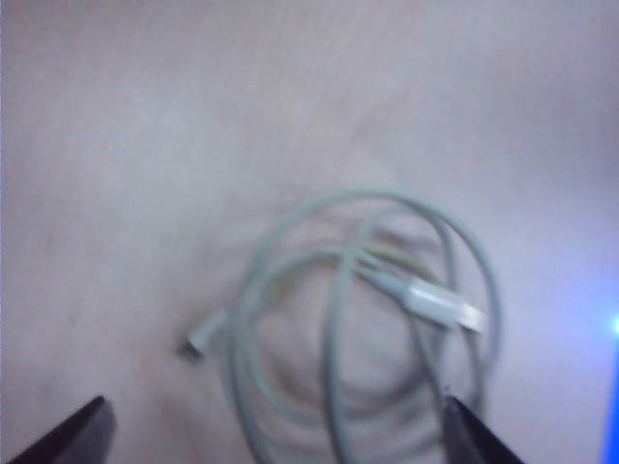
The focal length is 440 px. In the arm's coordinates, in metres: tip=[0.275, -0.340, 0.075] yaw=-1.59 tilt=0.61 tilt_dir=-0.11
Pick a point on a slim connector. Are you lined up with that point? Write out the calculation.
Slim connector: at (198, 342)
Spot straight below the gripper: (279, 366)
Error right in the picture: about -0.025 m
Error up in the picture: about 0.008 m
Picture right, in the arm's axes = (cos(yaw), sin(yaw)) = (cos(-1.59), sin(-1.59)) = (-0.019, -1.000)
Picture up, in the arm's axes = (-sin(yaw), cos(yaw)) = (1.000, -0.019)
Move = error right * picture right + error up * picture up = -0.025 * (-0.019, -1.000) + 0.008 * (1.000, -0.019) = (0.008, 0.025) m
New position = tip + move = (0.275, -0.340) + (0.008, 0.025) = (0.283, -0.315) m
Length of the move = sqrt(0.008^2 + 0.025^2) = 0.026 m
Lined up (within 0.02 m)? 0.026 >= 0.02, so no
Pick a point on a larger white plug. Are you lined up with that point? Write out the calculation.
Larger white plug: at (440, 304)
Spot straight below the gripper: (279, 366)
Error right in the picture: about 0.054 m
Error up in the picture: about 0.021 m
Picture right, in the arm's axes = (cos(yaw), sin(yaw)) = (cos(-1.59), sin(-1.59)) = (-0.019, -1.000)
Picture up, in the arm's axes = (-sin(yaw), cos(yaw)) = (1.000, -0.019)
Move = error right * picture right + error up * picture up = 0.054 * (-0.019, -1.000) + 0.021 * (1.000, -0.019) = (0.020, -0.054) m
New position = tip + move = (0.275, -0.340) + (0.020, -0.054) = (0.295, -0.394) m
Length of the move = sqrt(0.020^2 + (-0.054)^2) = 0.058 m
Lined up (within 0.02 m)? 0.058 >= 0.02, so no
